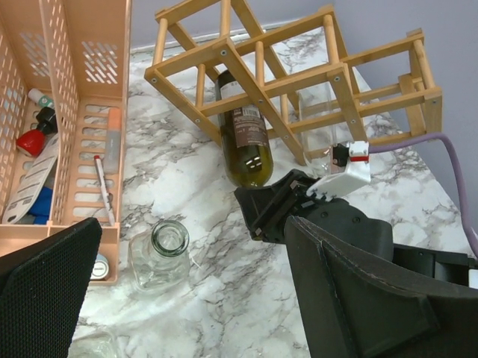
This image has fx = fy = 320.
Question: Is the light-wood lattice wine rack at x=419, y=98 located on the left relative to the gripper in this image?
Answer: no

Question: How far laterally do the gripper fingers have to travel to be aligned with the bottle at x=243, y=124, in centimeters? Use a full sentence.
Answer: Relative to the jaws, the side-to-side position of the bottle at x=243, y=124 is 6.3 cm to the right.

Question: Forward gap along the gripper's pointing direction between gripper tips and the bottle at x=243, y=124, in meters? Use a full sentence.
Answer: Measured along the approach axis, the fingertips are short of the bottle at x=243, y=124 by 0.300 m.

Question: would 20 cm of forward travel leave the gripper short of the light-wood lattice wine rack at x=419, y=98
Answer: yes

